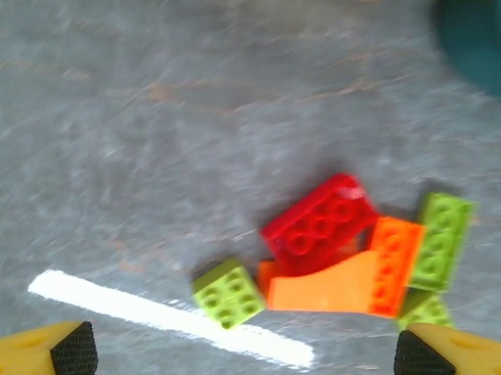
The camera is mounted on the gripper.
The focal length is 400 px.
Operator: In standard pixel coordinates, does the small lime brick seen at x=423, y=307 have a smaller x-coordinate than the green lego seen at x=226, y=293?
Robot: No.
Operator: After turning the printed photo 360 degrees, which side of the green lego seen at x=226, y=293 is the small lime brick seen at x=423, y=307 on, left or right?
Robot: Right.
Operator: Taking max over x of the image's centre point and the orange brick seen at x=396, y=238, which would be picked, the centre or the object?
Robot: The object.
